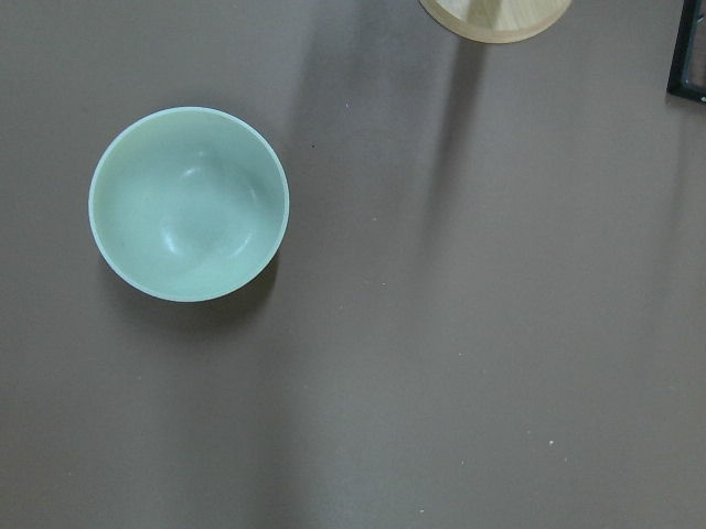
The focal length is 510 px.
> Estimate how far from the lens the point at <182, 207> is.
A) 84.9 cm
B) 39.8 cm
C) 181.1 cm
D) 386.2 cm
B
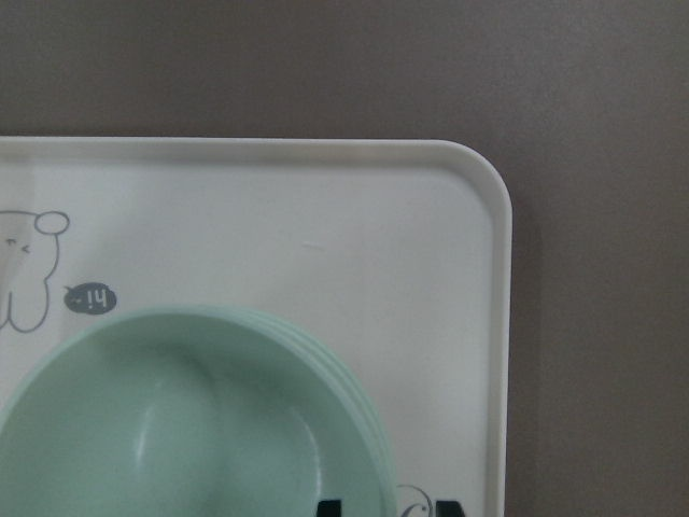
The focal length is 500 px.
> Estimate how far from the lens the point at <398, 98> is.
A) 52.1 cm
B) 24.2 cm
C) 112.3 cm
B
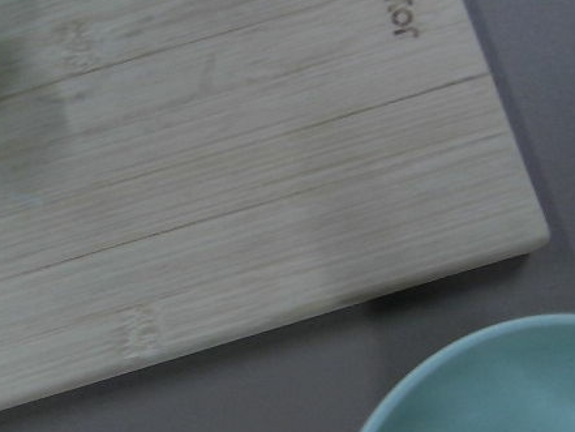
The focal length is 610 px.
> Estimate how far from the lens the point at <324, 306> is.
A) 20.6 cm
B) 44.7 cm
A
